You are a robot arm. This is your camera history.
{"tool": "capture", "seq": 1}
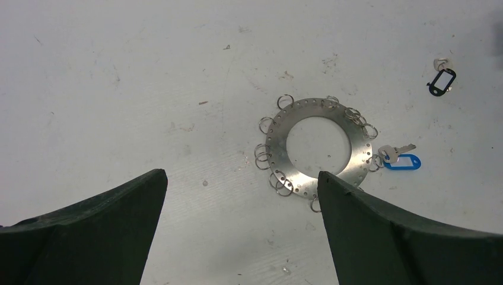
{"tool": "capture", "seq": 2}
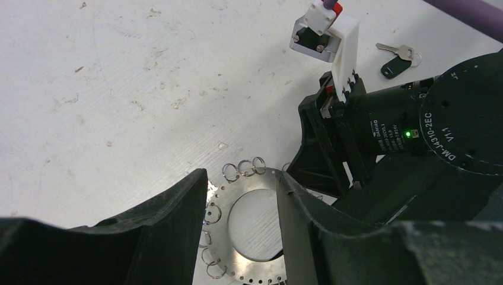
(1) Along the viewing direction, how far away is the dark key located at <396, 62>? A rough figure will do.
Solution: Approx. 35 centimetres
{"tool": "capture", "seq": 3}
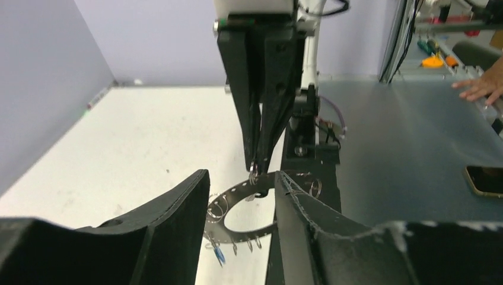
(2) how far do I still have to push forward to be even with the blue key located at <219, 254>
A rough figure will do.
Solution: Approx. 6 centimetres
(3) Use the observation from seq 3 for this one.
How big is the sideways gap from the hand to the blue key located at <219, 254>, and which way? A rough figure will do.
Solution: 5 centimetres to the left
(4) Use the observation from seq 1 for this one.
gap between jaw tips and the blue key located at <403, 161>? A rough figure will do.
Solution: Approx. 29 centimetres
